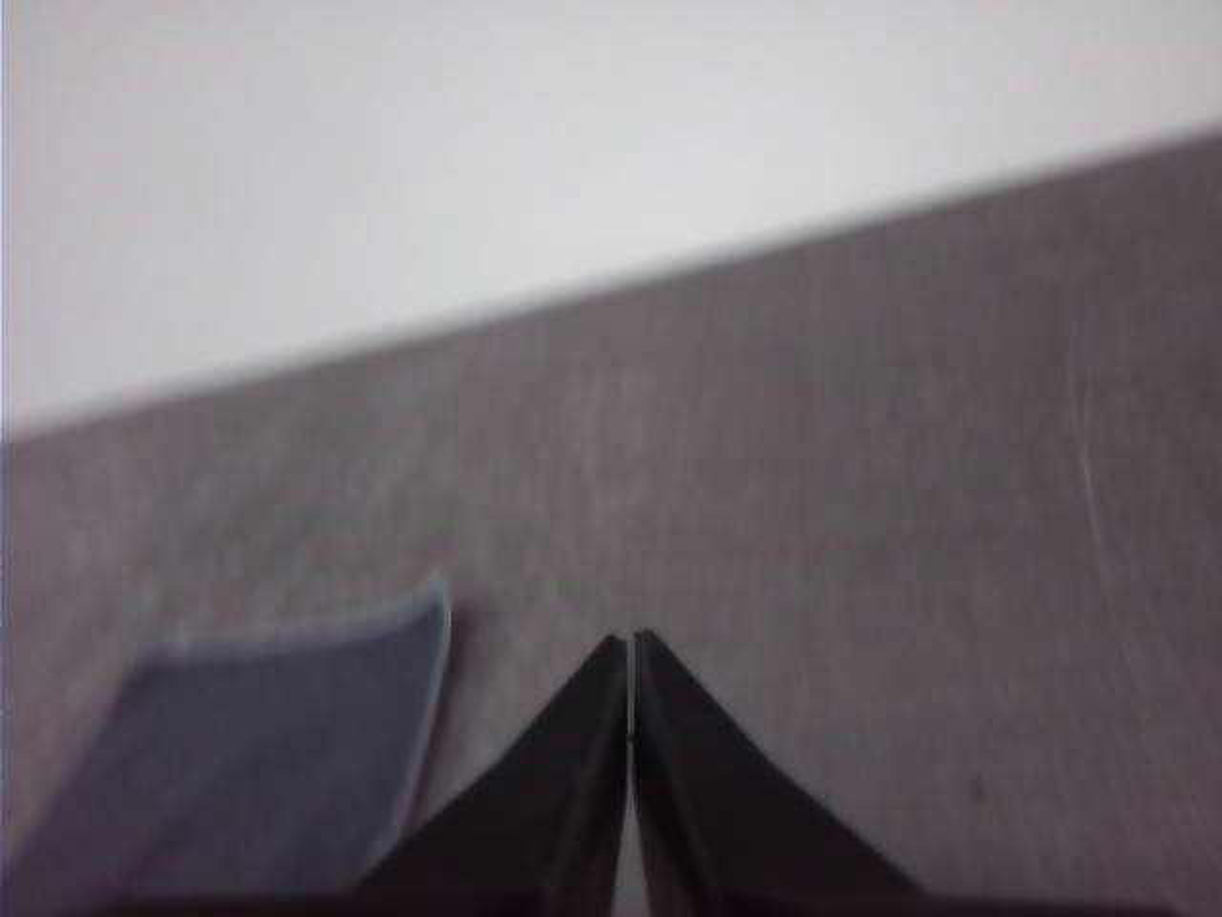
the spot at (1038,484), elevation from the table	0.0cm
